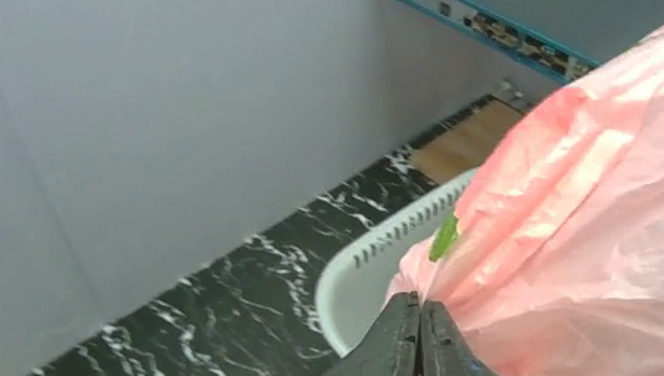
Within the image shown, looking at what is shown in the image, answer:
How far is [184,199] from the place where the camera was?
2.591 feet

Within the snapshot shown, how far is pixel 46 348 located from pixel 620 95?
2.487 feet

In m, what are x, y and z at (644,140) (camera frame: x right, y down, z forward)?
(0.074, -0.012, 0.144)

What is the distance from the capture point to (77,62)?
0.624 meters

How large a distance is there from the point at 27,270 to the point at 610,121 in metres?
0.675

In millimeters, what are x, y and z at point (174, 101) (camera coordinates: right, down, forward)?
(-162, -90, 712)

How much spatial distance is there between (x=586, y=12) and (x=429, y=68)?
1.029 feet

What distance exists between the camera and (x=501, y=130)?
1.031 metres

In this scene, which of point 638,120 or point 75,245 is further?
point 75,245

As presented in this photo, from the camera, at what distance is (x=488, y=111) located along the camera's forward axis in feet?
3.536

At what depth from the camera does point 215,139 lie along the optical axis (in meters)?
0.772

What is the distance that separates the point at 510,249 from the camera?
14.0 cm

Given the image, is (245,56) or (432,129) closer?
(245,56)

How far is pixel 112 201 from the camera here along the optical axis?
28.45 inches

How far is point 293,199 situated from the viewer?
0.919 meters

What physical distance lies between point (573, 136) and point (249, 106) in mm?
660

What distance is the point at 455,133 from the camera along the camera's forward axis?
103.3 centimetres

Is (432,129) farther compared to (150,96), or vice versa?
(432,129)

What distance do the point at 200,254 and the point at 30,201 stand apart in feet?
0.779

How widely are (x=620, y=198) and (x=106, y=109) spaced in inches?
23.68

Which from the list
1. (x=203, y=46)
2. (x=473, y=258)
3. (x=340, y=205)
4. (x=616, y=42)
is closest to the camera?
(x=473, y=258)

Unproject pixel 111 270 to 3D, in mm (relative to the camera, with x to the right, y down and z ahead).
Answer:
(-249, 96, 768)

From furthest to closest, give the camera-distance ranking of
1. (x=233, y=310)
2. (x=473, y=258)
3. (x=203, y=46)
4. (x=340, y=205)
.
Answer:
(x=340, y=205) > (x=233, y=310) > (x=203, y=46) > (x=473, y=258)
